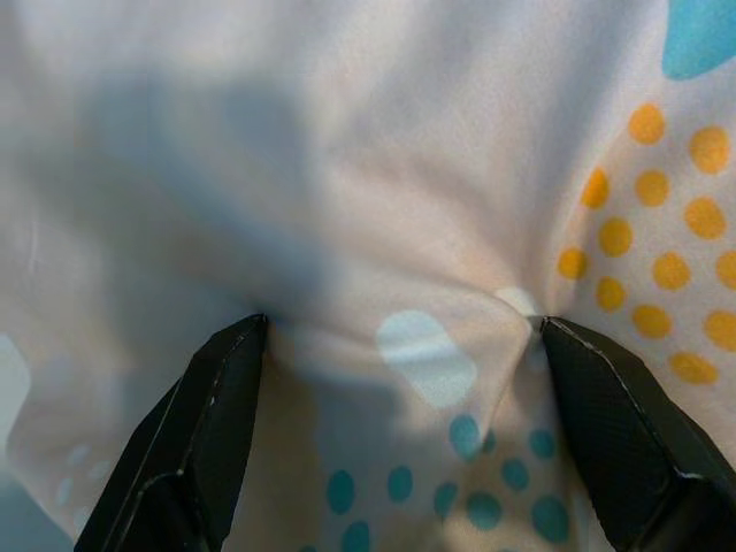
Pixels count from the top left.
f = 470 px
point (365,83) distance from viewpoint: 93 mm
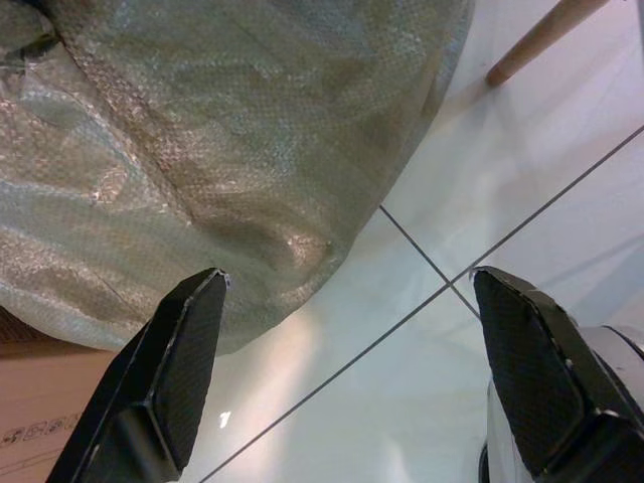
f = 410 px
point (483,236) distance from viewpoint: 447 mm
